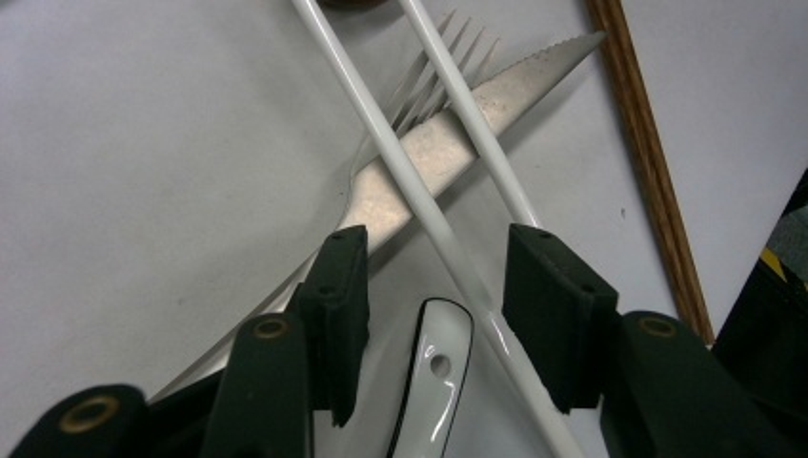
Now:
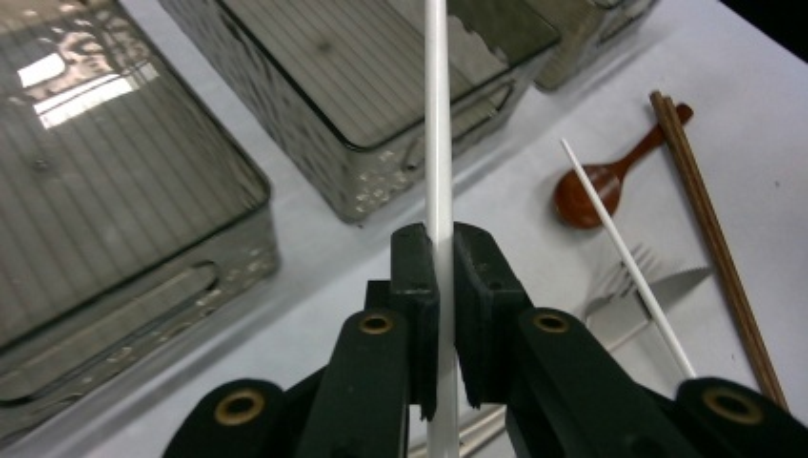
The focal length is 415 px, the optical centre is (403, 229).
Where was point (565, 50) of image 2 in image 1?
out of view
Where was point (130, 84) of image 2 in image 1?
out of view
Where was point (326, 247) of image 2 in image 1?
out of view
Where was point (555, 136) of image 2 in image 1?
out of view
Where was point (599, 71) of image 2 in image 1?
out of view
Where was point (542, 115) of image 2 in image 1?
out of view
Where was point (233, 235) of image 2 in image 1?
out of view
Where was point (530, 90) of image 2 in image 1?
out of view
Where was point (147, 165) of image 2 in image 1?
out of view
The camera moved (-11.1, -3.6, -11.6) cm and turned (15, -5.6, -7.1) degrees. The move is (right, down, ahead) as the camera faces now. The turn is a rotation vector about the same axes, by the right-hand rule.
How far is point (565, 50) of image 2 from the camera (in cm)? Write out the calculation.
Match in image 1: out of view, so can't triangulate
Estimated depth ~ 29.3 cm
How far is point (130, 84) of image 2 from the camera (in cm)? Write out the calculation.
Match in image 1: out of view, so can't triangulate
Estimated depth ~ 26.2 cm
